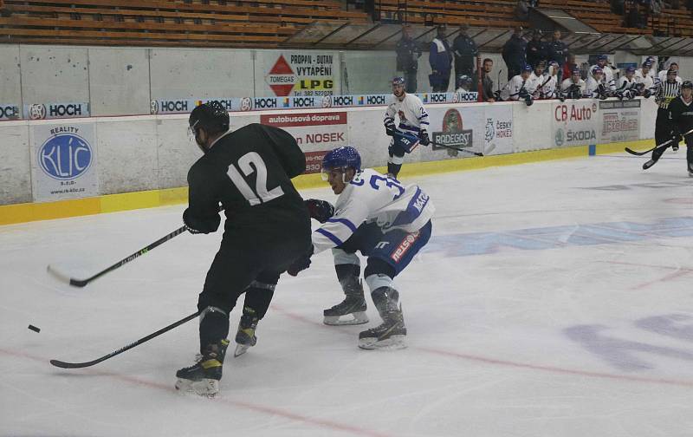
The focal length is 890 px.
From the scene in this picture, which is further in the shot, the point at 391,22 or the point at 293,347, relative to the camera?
the point at 391,22

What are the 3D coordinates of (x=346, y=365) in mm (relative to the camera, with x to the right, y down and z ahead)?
(-2, 676, 4121)

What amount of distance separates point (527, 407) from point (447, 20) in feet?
50.6

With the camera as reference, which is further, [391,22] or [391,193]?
[391,22]

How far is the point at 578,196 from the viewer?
10.6m

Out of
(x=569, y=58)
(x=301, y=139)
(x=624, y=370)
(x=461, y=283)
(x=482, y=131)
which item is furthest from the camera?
(x=569, y=58)

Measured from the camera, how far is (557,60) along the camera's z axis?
58.2 ft

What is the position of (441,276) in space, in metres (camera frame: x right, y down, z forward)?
(0.65, 0.39, 6.11)

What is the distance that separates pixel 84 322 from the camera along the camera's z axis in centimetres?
498

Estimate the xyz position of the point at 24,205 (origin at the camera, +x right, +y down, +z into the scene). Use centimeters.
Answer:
(-318, -13, 885)

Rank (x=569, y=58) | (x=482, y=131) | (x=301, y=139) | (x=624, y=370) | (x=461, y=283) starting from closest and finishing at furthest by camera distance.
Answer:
1. (x=624, y=370)
2. (x=461, y=283)
3. (x=301, y=139)
4. (x=482, y=131)
5. (x=569, y=58)

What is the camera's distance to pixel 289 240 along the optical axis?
3.84 m

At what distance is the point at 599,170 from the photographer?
13766 mm

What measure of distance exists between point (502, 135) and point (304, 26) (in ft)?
12.6

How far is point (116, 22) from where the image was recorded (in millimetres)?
13086

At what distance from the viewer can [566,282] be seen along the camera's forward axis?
5.88 metres

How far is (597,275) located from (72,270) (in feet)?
12.1

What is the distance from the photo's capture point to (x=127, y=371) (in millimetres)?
4031

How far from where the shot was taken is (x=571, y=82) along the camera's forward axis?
1739cm

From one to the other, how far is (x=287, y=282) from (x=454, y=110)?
27.9 ft

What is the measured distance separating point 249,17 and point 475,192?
578 centimetres

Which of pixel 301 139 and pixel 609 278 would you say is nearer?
pixel 609 278

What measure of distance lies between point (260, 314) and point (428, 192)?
730 centimetres
